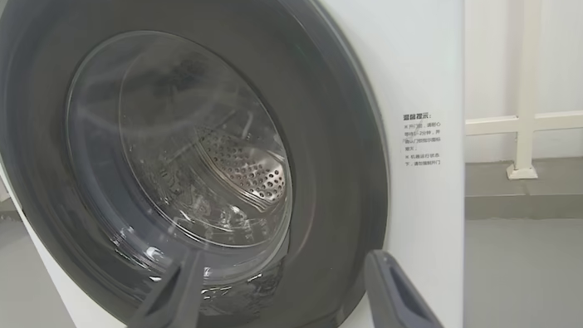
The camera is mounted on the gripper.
distance camera to point (177,187) (inches): 19.7
depth of point (286,144) (inches): 14.6
point (257,0) depth estimate (inches): 12.2
point (330,237) vs point (519,140) farther: point (519,140)
range delta point (534,46) minus point (399,128) (inches): 26.5
